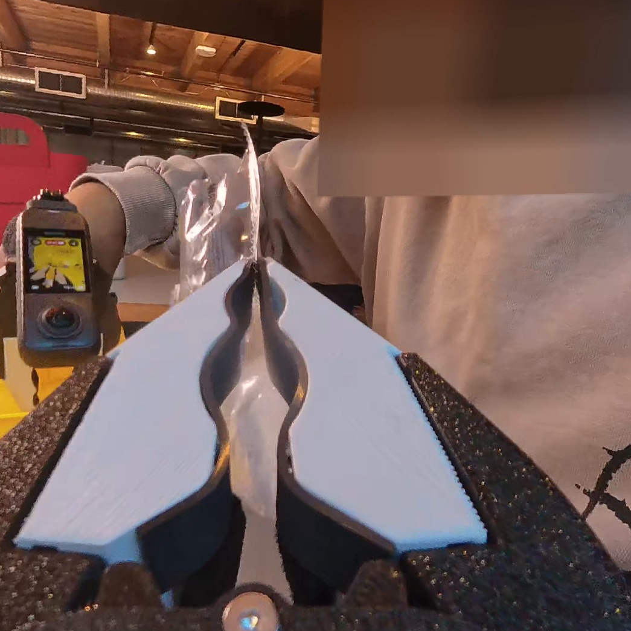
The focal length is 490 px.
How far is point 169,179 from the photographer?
0.418 m

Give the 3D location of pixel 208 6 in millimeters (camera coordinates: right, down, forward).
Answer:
(-834, -2330, 3607)

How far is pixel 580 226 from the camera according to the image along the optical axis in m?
0.257

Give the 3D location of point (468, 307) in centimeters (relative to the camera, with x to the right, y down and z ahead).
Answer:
(9.3, -0.5, 31.7)

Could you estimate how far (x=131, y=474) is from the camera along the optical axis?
70 millimetres

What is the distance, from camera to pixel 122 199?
0.383 m

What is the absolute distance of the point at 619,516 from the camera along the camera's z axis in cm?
24.0

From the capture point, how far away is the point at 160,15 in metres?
3.497

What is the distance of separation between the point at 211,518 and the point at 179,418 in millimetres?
18

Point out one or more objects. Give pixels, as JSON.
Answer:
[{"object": "clear plastic bag", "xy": [219, 218]}]

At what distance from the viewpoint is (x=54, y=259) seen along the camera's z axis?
28.9 centimetres

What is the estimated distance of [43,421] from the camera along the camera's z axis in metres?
0.077
